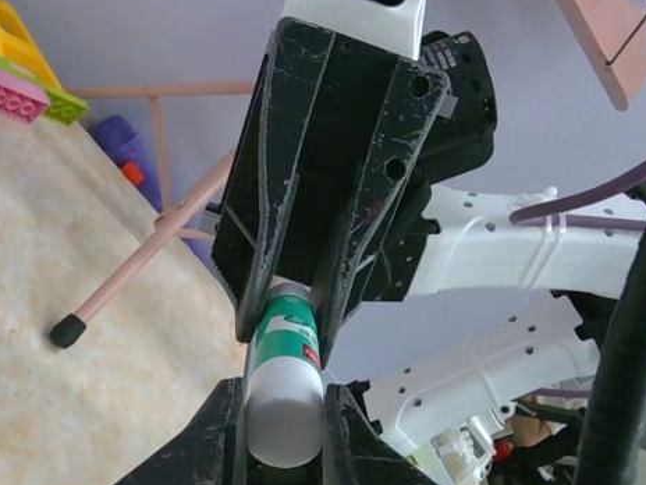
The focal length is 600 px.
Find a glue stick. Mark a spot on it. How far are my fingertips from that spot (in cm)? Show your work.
Where the fingertips would meet: at (282, 400), depth ≈ 14.9 cm
Glue stick: at (283, 370), depth ≈ 14.8 cm
Ahead = object depth − fingertip depth = 14.8 − 14.9 = -0.1 cm
Right of the fingertips ≈ 0.0 cm
Down from the fingertips ≈ -0.8 cm
Distance = √(ahead² + right² + down²) = √((-0.1)² + 0.0² + (-0.8)²) = 0.8 cm
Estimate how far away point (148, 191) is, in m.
0.727
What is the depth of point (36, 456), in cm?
40.2
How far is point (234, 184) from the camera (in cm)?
25.0
